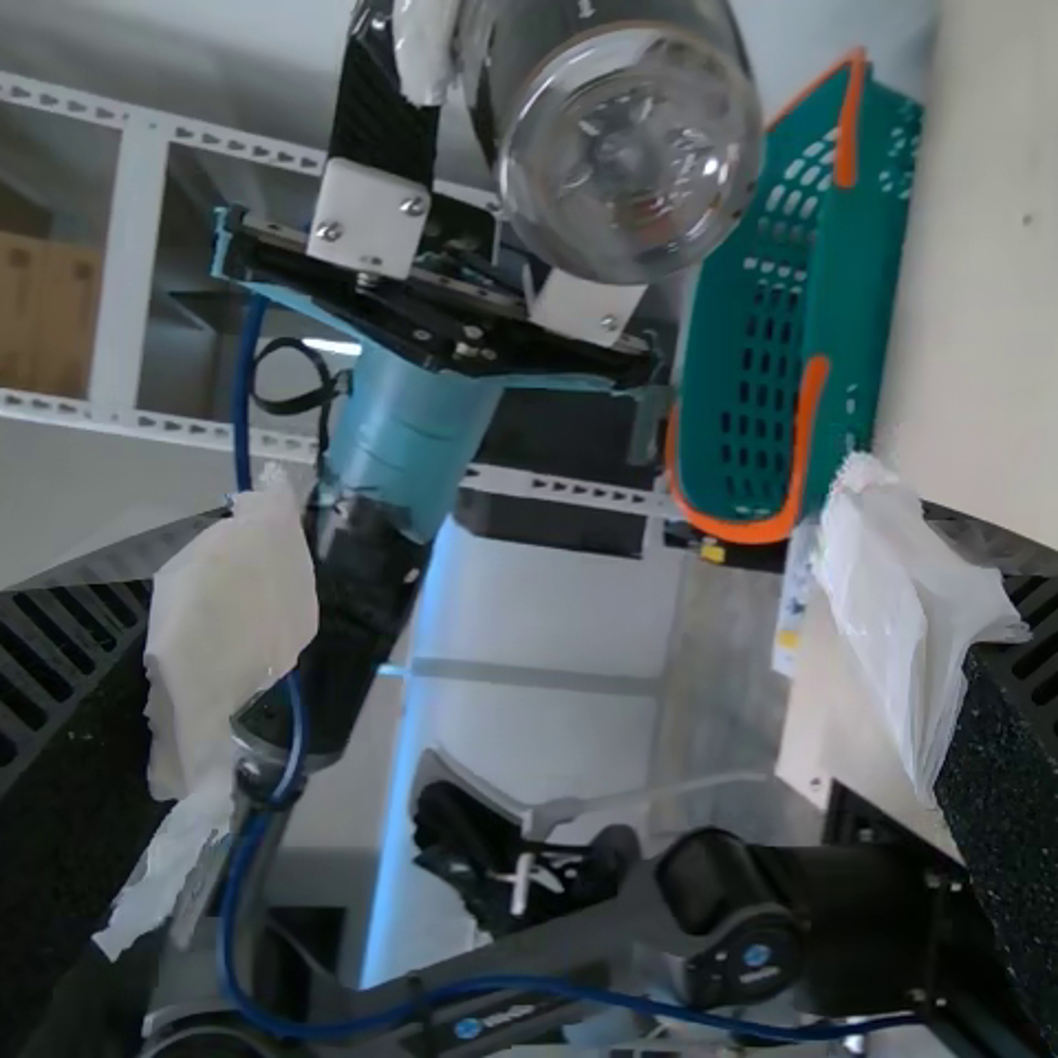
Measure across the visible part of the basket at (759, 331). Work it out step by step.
Physical size ~ 38.7 cm
Edge pixels: (750, 543), (829, 69)
Size in the image = sqrt((829 - 750)**2 + (543 - 69)**2) = 481 px
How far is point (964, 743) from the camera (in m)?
0.091
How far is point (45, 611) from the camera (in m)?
0.087
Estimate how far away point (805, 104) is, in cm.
74.0
